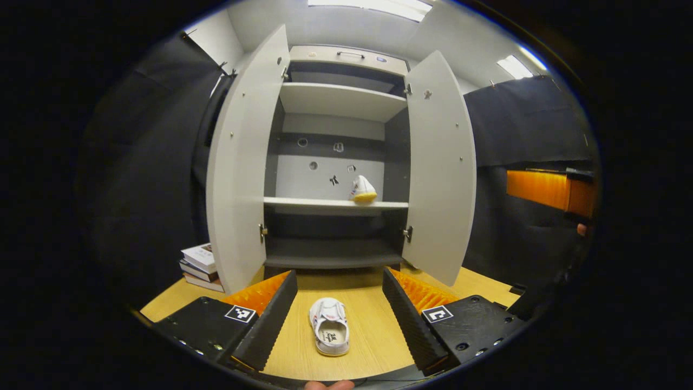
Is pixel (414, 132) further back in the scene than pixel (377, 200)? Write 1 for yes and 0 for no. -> 0
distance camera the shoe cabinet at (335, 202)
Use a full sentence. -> The shoe cabinet at (335, 202) is at a depth of 18.6 in.
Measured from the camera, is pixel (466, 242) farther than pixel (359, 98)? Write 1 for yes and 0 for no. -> 0
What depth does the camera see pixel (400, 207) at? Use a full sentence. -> Pixel (400, 207) is at a depth of 20.4 in.
